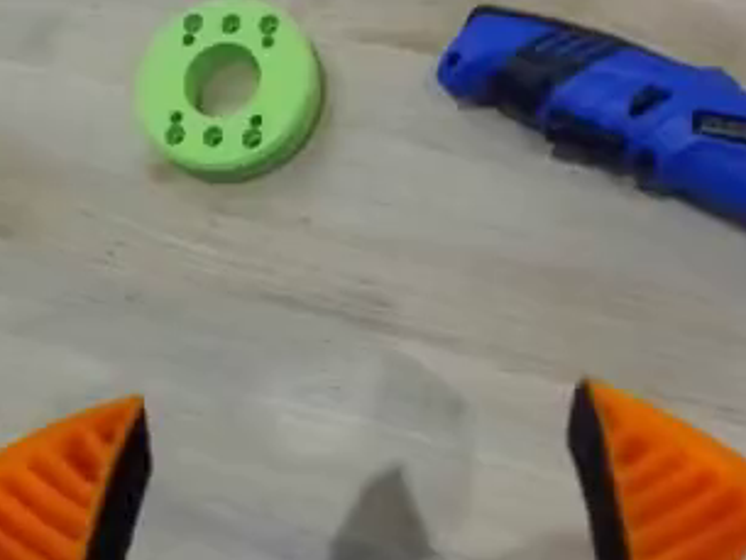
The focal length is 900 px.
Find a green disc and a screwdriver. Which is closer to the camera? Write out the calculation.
Green disc: pixel (231, 89), depth ~ 44.4 cm
Screwdriver: pixel (688, 128), depth ~ 35.8 cm
Comparison: 35.8 < 44.4
Answer: screwdriver
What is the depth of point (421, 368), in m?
0.41
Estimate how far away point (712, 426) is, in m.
0.38
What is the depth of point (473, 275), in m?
0.41
